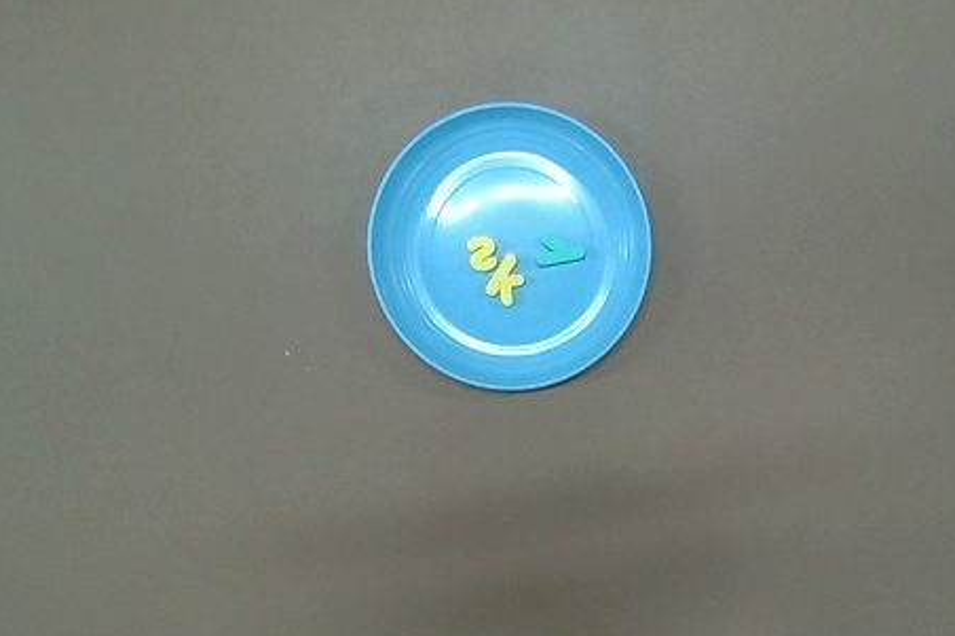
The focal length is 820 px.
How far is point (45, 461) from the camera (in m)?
0.607
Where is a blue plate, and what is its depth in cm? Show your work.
Position in the image: (508, 337)
Edge pixels: (509, 102), (509, 391)
Size in pixels = 391 - 102 = 289 px
Physical size: about 20.1 cm
Distance from the camera = focal length * physical size / size in pixels = 820 * 20.1 / 289 = 57.0 cm
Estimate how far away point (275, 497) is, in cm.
61.8
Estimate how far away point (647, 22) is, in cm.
57.5
